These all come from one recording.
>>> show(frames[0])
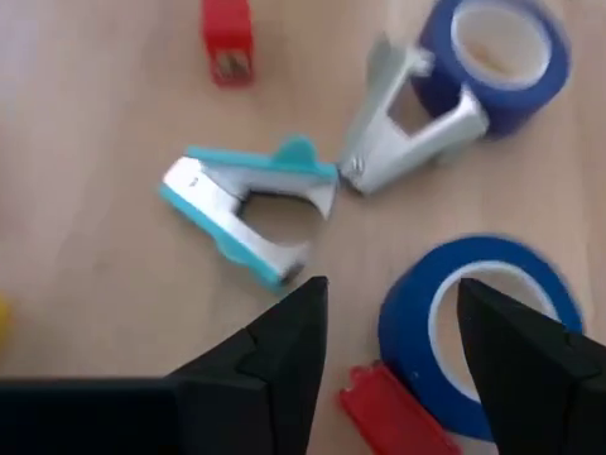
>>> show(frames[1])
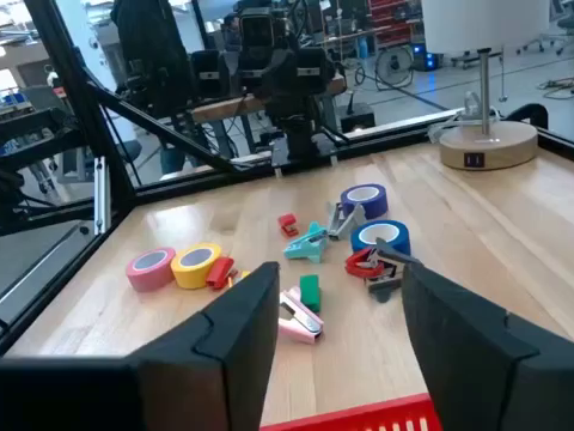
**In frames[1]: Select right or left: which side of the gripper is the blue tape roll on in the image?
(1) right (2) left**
(1) right

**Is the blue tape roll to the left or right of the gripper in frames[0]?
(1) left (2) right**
(2) right

